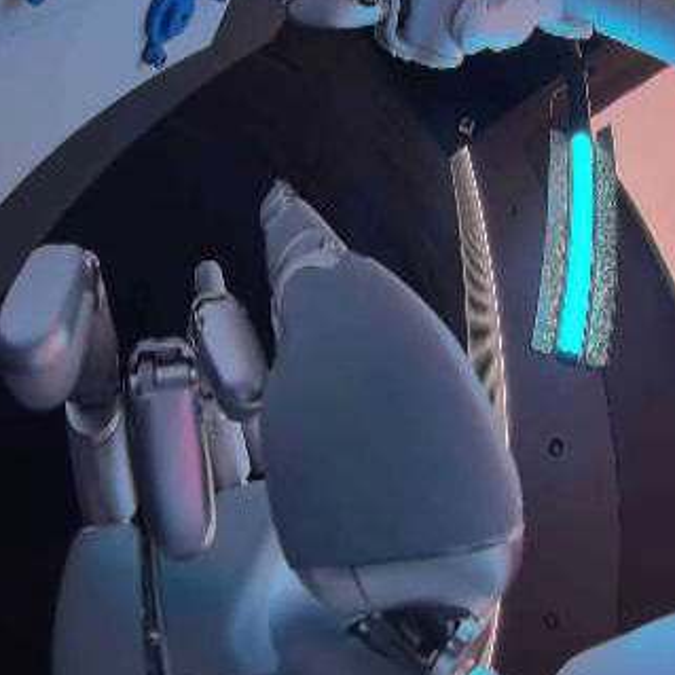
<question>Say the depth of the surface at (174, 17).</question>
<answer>16.2 centimeters.</answer>
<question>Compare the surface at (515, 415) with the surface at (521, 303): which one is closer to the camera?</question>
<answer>The surface at (515, 415).</answer>
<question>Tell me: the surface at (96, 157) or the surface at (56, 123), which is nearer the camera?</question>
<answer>The surface at (56, 123).</answer>
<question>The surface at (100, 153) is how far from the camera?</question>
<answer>23.0 centimeters.</answer>
